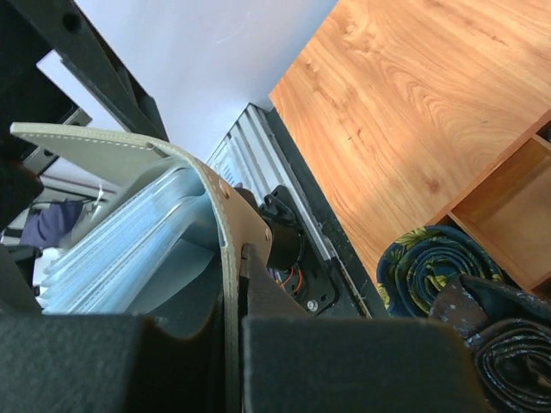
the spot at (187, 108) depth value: 65.6 cm
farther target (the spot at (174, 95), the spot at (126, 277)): the spot at (174, 95)
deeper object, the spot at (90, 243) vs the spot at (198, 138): the spot at (198, 138)
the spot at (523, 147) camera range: 29.5 cm
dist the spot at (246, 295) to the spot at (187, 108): 61.7 cm
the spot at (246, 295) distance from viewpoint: 9.2 cm
